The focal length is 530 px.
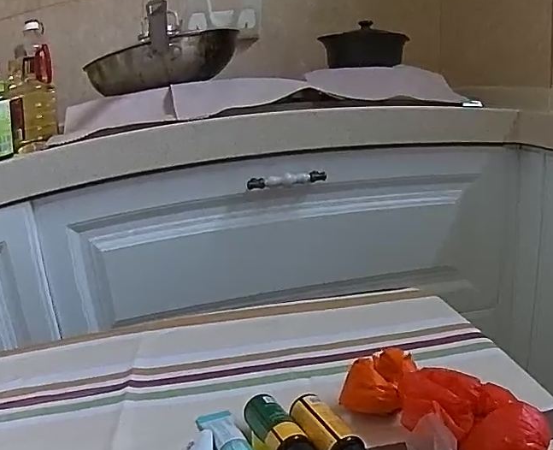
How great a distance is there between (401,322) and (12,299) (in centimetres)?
61.3

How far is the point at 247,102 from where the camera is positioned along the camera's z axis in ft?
2.650

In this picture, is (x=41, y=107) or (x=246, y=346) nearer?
(x=246, y=346)

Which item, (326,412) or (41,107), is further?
(41,107)

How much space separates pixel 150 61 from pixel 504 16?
73.7 cm

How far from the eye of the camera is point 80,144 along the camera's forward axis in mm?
719

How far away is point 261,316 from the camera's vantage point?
492 millimetres

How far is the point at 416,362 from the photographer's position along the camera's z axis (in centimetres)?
36.9

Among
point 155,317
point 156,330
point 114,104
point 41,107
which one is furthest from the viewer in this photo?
point 41,107

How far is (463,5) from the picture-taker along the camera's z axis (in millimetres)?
1196

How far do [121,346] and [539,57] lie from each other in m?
0.920

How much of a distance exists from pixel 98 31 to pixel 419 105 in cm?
83.8

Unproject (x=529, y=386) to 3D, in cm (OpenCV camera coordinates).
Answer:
(17.2, 10.8, 31.5)

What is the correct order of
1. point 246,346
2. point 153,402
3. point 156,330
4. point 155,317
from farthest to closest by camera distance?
1. point 155,317
2. point 156,330
3. point 246,346
4. point 153,402

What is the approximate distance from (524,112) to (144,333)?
0.689 m

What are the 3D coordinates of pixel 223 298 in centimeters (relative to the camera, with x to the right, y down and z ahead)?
(-8.5, 11.1, 82.4)

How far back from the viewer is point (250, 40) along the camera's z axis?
1.268 meters

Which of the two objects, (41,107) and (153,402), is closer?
(153,402)

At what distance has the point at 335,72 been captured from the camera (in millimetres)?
956

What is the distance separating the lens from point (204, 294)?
81.8cm

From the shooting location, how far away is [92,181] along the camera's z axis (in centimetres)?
74.1

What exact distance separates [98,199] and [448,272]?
0.597 m

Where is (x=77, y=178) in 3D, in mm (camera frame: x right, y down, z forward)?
(-293, -80, 730)
